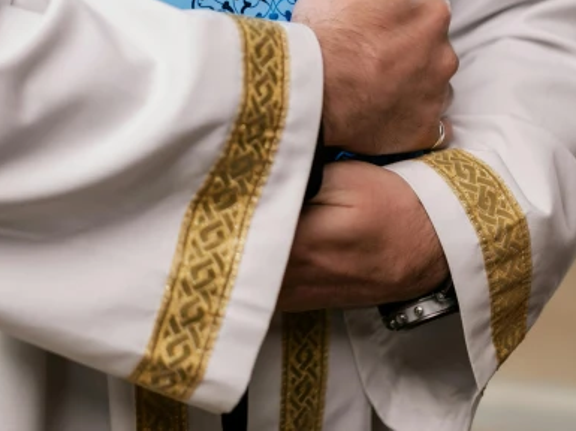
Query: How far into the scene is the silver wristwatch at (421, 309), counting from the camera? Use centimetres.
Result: 99.4 cm
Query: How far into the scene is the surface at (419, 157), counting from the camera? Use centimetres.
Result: 100.1 cm
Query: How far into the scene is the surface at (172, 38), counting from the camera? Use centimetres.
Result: 90.2 cm
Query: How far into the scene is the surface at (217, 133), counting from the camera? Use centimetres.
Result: 90.1 cm
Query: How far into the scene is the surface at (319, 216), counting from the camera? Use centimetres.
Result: 93.9 cm
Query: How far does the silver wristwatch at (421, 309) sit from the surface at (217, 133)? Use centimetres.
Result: 17.3 cm
